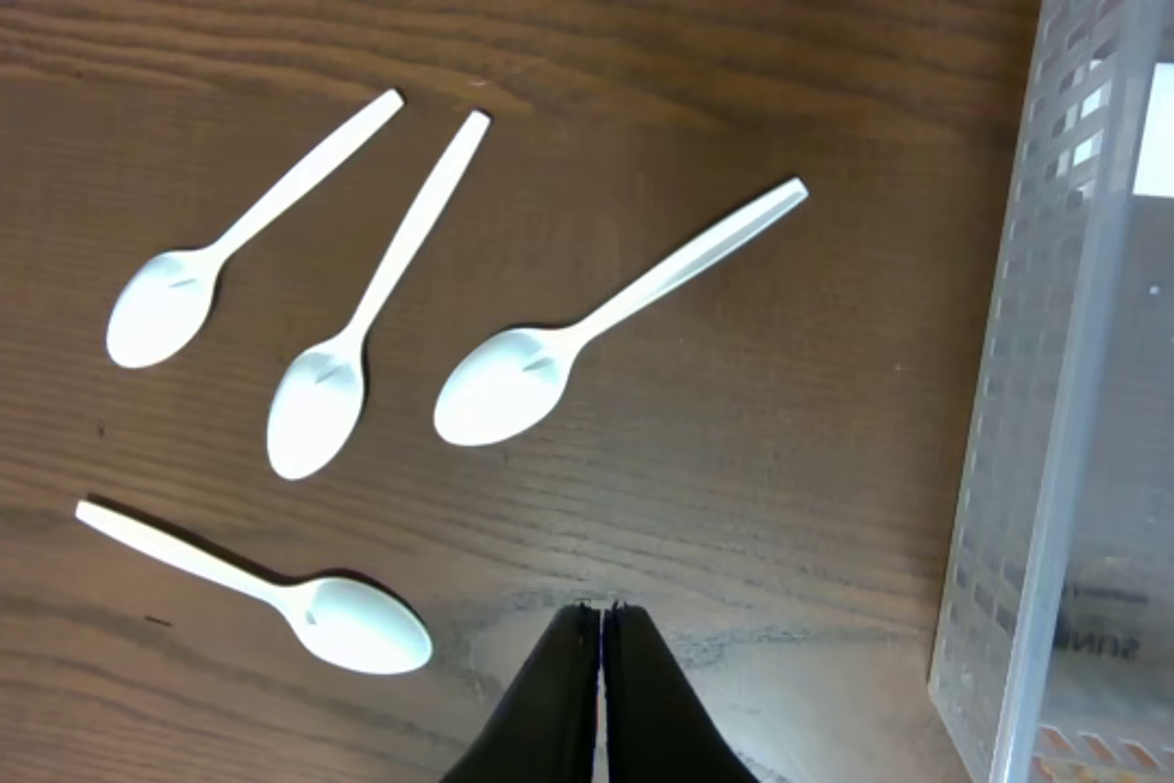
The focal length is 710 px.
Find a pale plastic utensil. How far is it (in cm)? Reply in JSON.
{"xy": [318, 401], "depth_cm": 28.9}
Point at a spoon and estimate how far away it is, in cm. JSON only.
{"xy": [507, 381], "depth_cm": 27.8}
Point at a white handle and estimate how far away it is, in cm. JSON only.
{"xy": [357, 129], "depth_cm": 28.4}
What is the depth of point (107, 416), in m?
0.31
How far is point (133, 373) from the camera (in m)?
0.30
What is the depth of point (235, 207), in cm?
29.3
